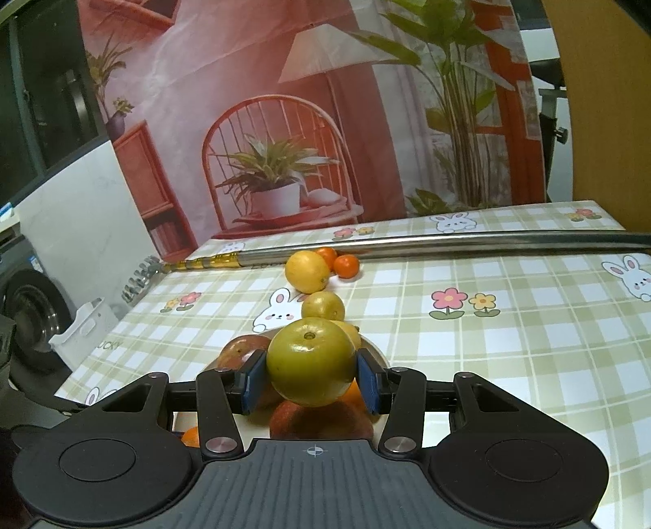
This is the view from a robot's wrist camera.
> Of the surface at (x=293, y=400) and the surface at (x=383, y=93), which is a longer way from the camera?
surface at (x=383, y=93)
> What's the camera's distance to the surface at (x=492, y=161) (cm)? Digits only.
58.8
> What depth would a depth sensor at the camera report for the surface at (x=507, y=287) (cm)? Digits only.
29.7
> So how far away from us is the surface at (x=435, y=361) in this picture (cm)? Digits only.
25.3
